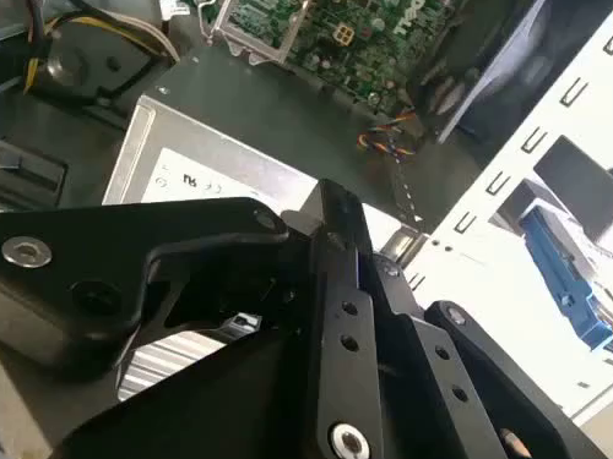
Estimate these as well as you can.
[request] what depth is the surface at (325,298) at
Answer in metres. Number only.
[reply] 0.092
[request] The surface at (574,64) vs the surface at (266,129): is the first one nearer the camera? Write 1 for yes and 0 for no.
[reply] 1
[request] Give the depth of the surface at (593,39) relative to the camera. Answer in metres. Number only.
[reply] 0.168
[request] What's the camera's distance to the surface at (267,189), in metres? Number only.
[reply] 0.222
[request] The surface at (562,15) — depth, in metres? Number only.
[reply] 0.182
